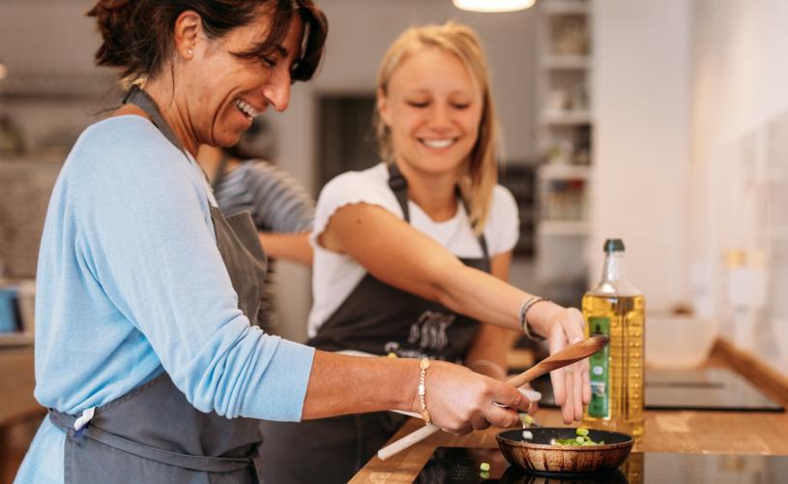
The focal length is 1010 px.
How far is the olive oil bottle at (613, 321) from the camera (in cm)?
169.5
